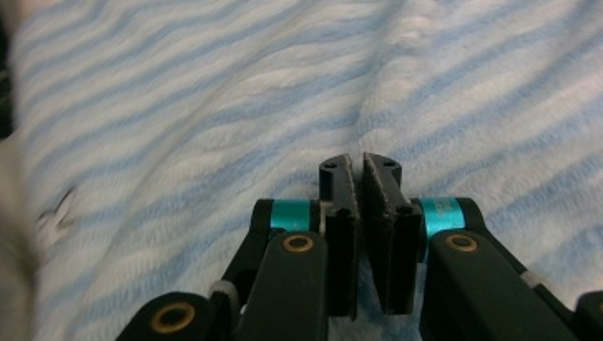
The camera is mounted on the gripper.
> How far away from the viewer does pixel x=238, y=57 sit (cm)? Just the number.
17.8
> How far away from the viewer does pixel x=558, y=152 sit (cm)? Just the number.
12.5
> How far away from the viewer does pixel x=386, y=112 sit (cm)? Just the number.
14.3
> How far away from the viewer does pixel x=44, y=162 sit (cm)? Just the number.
16.7
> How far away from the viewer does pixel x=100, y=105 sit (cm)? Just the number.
17.7
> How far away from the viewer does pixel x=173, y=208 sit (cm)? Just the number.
14.1
